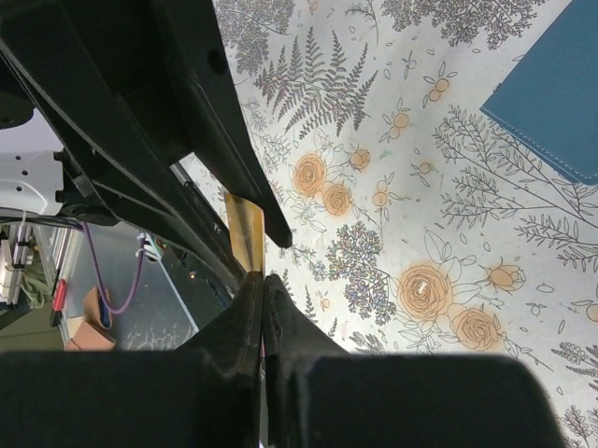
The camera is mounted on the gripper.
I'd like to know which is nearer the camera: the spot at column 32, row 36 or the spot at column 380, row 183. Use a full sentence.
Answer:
When the spot at column 32, row 36 and the spot at column 380, row 183 are compared by distance to the camera, the closer is the spot at column 32, row 36.
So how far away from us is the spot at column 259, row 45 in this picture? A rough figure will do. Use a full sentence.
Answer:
Seen from the camera, the spot at column 259, row 45 lies at a depth of 433 mm.
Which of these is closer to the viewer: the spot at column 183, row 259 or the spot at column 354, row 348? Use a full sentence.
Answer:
When the spot at column 183, row 259 and the spot at column 354, row 348 are compared by distance to the camera, the closer is the spot at column 354, row 348.
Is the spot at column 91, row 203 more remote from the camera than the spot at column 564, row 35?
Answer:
yep
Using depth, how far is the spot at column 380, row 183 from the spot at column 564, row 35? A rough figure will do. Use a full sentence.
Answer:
The direct distance between the spot at column 380, row 183 and the spot at column 564, row 35 works out to 141 mm.
